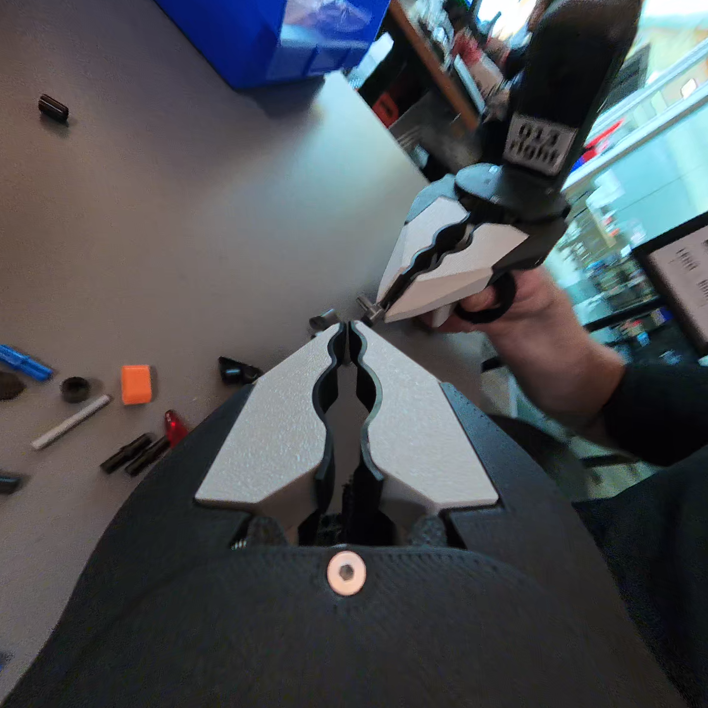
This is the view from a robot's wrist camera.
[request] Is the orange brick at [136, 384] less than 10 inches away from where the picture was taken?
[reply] yes
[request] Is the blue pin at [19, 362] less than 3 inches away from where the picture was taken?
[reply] no
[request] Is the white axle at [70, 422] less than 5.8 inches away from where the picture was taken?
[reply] yes
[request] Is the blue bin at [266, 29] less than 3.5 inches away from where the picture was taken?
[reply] no
